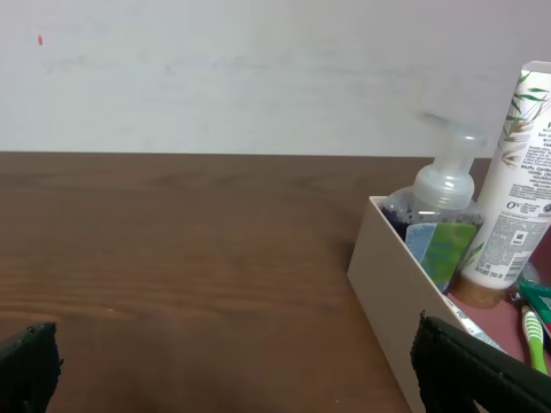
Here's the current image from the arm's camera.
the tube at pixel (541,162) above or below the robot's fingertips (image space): above
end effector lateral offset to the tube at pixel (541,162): 9.2 in to the right
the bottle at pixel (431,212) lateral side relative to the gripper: right
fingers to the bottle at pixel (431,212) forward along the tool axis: 7.4 in
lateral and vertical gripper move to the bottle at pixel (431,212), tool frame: 6.2 in to the right, then 2.3 in down
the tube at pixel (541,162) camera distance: 10.8 in
